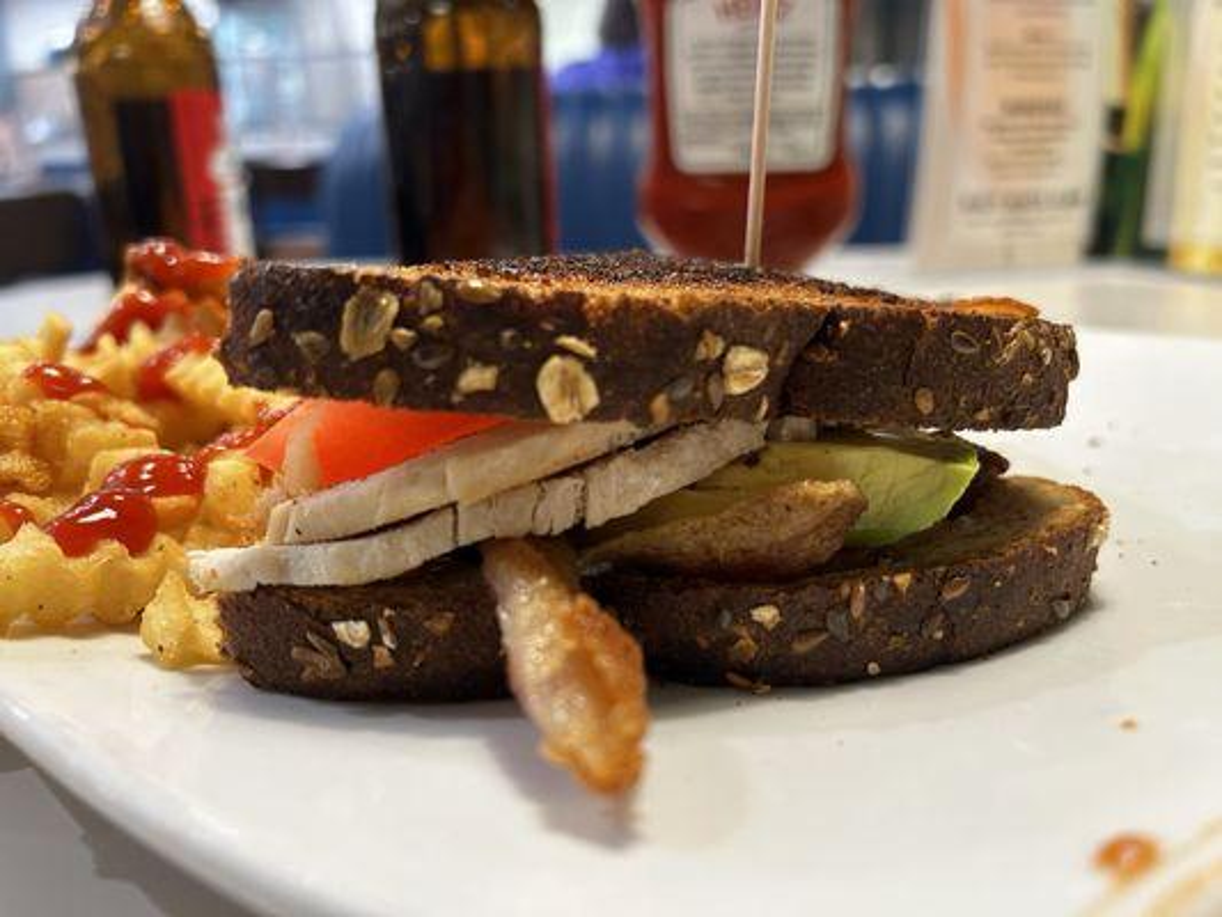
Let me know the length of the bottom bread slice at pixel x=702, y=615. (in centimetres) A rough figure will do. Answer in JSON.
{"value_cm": 12}
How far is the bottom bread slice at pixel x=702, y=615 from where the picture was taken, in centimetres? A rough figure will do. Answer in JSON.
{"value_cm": 26}
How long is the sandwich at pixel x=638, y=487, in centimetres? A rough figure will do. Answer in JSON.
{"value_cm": 13}
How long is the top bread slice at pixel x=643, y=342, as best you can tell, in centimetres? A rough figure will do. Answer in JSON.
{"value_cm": 12}
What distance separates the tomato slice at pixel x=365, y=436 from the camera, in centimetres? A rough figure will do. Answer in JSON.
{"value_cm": 27}
